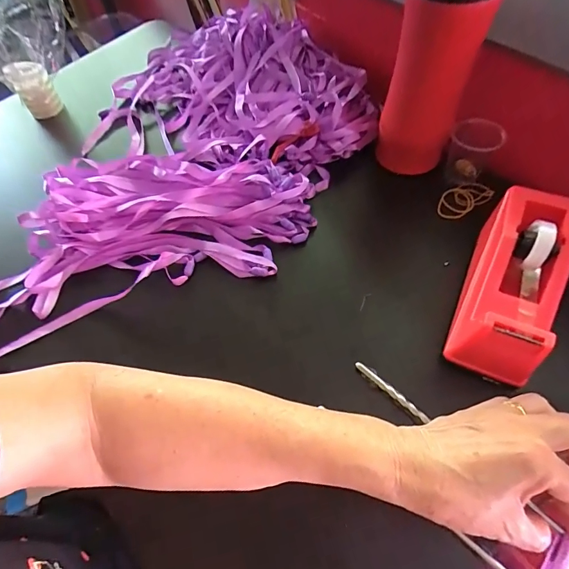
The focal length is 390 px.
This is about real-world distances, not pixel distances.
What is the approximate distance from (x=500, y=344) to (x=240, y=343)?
0.240m

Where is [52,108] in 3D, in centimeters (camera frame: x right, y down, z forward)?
(-34.6, -26.1, 55.5)

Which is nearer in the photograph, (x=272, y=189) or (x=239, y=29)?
(x=272, y=189)

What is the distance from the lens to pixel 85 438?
0.250m

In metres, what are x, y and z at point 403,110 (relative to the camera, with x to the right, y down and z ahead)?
(0.118, -0.177, 0.411)

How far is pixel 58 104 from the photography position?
564mm

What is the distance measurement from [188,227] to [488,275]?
0.960 ft

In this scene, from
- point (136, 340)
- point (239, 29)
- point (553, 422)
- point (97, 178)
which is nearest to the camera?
point (553, 422)

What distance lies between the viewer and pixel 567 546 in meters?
0.265

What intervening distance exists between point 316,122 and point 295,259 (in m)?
0.169

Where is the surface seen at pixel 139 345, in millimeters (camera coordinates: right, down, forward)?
(-155, 64, 397)

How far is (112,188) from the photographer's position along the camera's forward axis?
435 millimetres

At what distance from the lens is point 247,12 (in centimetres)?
53.5

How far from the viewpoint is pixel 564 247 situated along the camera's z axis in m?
0.317

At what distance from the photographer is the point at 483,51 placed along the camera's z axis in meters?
0.434

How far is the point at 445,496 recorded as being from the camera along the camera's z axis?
23.6 cm

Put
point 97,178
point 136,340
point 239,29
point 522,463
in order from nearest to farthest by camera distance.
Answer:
point 522,463, point 136,340, point 97,178, point 239,29

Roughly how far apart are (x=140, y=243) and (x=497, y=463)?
362 mm

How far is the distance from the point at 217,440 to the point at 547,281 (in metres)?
0.269

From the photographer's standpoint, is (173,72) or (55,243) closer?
(55,243)

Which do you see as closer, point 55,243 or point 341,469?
point 341,469

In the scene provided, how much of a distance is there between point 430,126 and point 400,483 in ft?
1.147

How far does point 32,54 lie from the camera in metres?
0.534
